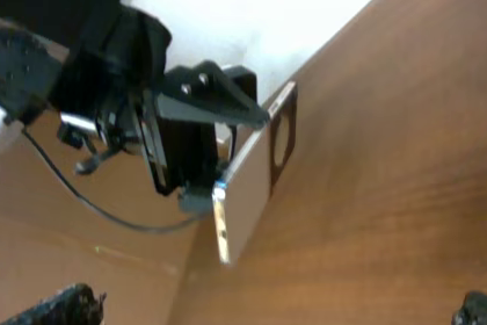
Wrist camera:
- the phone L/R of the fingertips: left
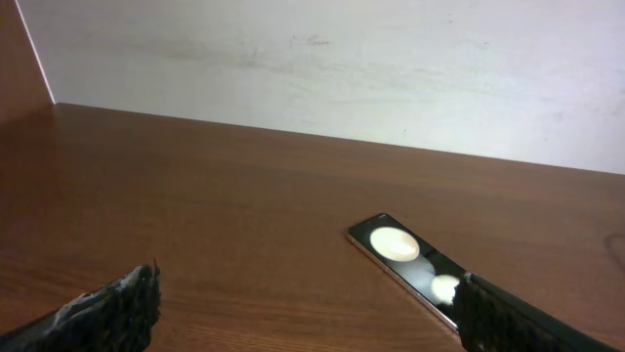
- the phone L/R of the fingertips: right
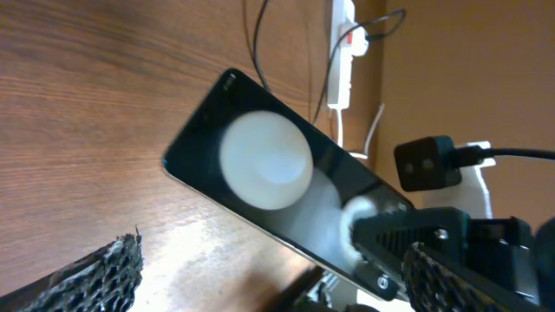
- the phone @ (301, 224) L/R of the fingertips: right
